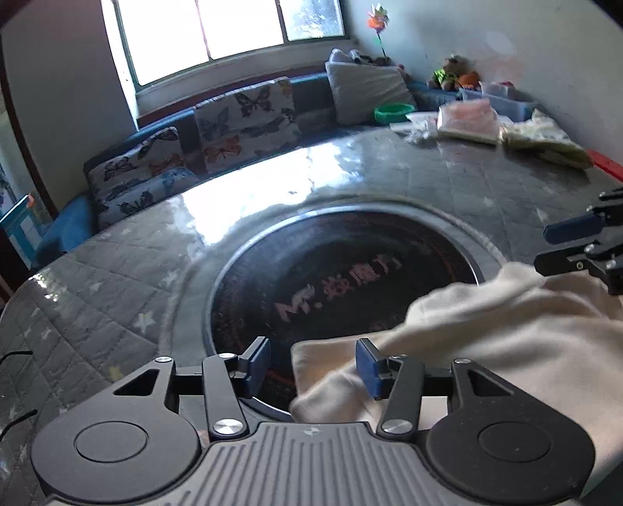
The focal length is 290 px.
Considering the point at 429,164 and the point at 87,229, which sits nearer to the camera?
the point at 429,164

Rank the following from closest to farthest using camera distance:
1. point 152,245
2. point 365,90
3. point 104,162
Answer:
point 152,245, point 104,162, point 365,90

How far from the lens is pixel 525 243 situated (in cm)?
23.0

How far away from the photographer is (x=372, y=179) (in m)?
0.369

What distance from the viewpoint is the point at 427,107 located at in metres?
1.684

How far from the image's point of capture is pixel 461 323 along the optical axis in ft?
0.520

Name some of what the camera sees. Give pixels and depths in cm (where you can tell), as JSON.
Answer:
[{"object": "cushioned bench", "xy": [190, 138], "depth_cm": 148.0}, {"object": "dark round inset", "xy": [343, 284], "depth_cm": 23.5}, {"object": "black cable", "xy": [27, 352]}, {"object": "grey quilted table", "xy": [97, 304], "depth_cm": 26.4}, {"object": "cream garment", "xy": [506, 335], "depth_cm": 14.8}]

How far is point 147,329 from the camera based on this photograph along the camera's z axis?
22.5cm

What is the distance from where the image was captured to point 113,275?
0.988ft

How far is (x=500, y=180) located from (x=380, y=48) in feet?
8.112

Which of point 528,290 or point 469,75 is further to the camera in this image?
point 469,75

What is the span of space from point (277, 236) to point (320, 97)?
5.838ft

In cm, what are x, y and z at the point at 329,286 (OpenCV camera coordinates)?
(1.3, 1.2, 23.7)

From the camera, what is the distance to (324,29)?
207.3cm

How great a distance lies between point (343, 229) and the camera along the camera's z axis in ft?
0.963

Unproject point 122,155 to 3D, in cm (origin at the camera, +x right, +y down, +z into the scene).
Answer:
(-111.9, -68.3, 130.7)

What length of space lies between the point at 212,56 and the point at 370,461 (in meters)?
2.799

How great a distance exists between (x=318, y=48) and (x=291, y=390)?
112.08 inches
